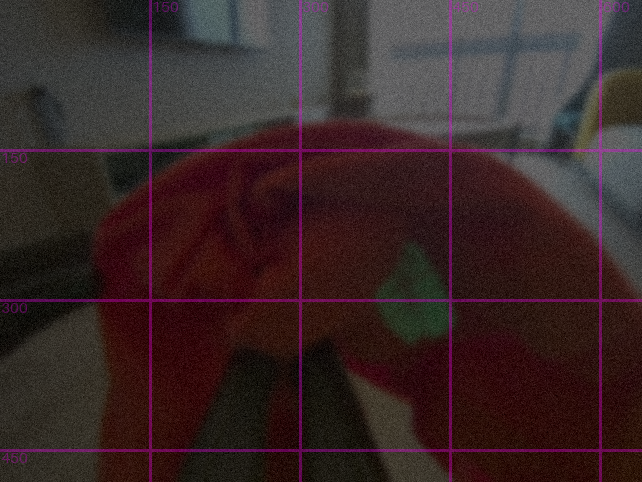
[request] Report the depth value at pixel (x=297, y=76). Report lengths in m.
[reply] About 2.56 m.
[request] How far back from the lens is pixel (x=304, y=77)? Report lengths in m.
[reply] About 2.64 m.
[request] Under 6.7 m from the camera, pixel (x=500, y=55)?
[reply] Yes.
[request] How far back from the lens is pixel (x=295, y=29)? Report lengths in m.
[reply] About 2.41 m.
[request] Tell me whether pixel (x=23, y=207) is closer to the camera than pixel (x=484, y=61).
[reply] Yes.
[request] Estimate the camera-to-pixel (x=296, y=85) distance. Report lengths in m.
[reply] About 2.57 m.
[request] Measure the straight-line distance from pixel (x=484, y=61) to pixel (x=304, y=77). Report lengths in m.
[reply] About 1.62 m.
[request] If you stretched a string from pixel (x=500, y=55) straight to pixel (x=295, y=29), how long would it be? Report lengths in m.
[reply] About 1.80 m.
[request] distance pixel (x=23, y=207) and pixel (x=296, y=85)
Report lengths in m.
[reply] About 2.06 m.
